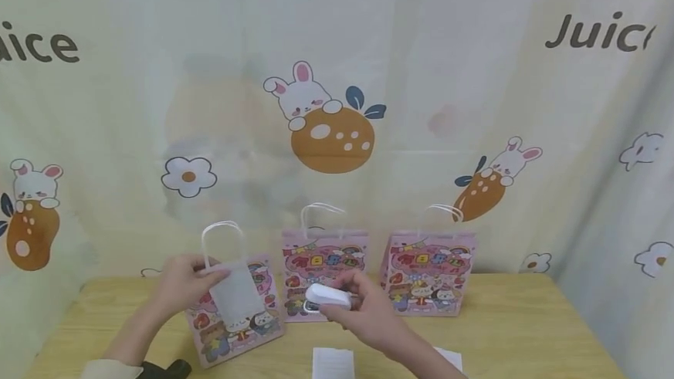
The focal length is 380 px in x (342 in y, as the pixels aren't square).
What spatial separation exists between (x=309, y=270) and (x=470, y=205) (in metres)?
0.349

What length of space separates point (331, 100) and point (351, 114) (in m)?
0.040

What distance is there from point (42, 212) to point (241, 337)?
0.425m

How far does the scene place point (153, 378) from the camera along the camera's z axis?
1.489 ft

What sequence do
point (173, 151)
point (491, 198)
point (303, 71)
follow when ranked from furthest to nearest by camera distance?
point (491, 198) → point (173, 151) → point (303, 71)

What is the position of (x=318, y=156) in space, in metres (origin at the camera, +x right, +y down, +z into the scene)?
(-0.030, -0.060, 0.623)

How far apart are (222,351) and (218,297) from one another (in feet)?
0.392

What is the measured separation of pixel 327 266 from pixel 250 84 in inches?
14.27

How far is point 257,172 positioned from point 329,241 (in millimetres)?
179

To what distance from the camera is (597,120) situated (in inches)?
26.95

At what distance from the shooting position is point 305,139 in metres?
0.601

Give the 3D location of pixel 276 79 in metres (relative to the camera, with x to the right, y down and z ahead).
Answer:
(-0.087, -0.175, 0.535)

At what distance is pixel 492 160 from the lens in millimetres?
716

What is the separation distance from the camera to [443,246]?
2.191 ft

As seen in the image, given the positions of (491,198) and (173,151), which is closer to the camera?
(173,151)

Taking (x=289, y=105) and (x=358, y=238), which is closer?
(x=289, y=105)

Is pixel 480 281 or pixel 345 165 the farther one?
pixel 480 281

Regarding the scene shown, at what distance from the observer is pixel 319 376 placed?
2.087 feet

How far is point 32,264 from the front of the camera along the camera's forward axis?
0.609 metres

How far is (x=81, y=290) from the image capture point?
76.4cm

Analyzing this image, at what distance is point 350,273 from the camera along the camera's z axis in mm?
507

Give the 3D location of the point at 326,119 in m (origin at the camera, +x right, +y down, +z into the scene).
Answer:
(-0.017, -0.121, 0.581)

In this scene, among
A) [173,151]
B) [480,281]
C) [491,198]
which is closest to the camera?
[173,151]
